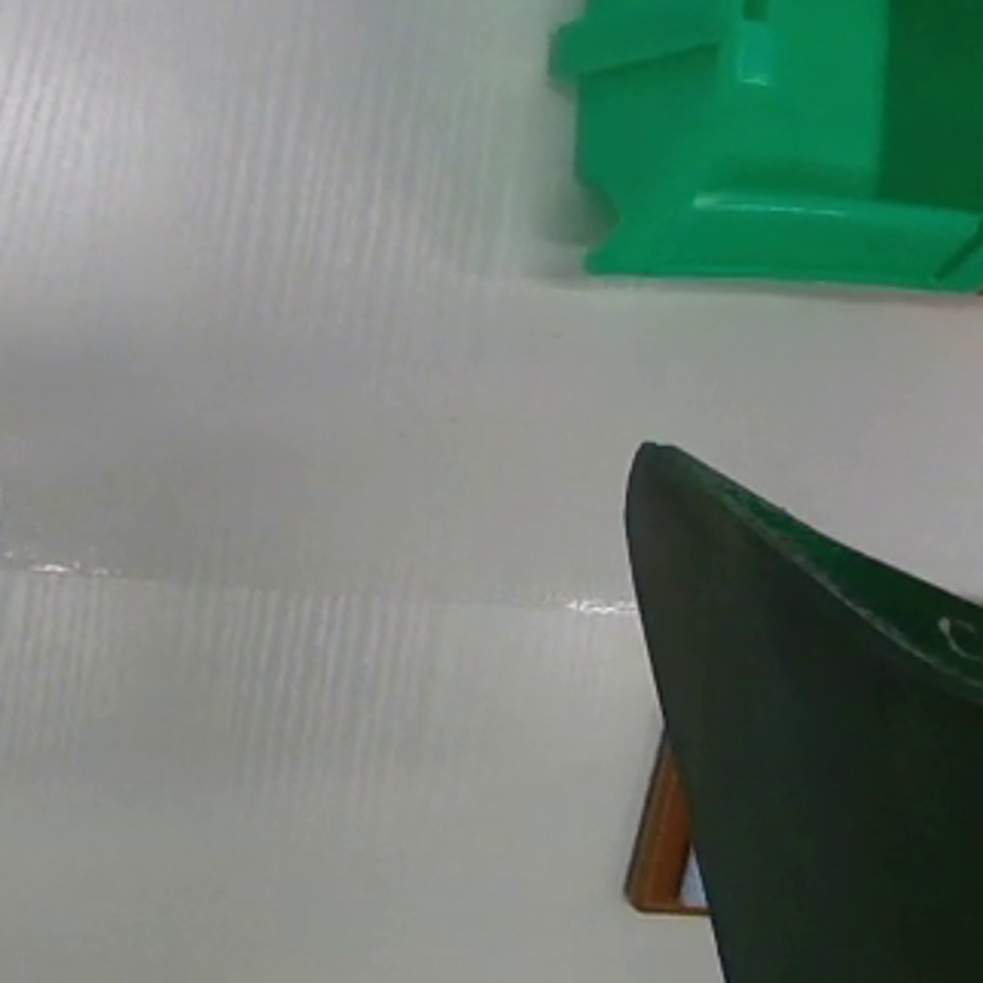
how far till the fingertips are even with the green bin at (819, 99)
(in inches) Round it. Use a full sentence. To be level with the green bin at (819, 99), the gripper must still advance 7 inches.
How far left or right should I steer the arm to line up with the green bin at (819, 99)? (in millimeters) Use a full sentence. I need to move sideways to line up with the green bin at (819, 99), and the move is 138 millimeters to the right.
